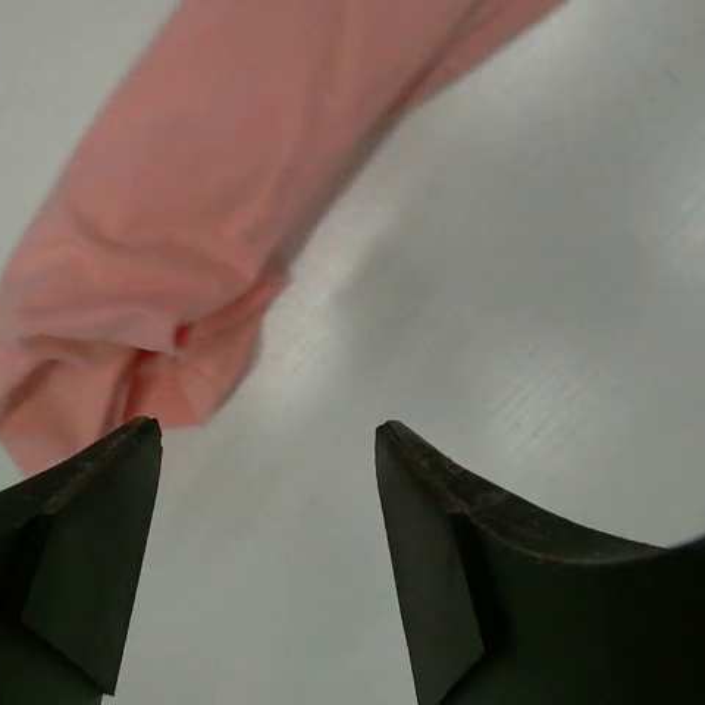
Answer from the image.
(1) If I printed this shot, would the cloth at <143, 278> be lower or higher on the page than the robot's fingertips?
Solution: higher
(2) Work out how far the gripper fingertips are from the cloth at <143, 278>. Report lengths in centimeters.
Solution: about 9.6 centimetres
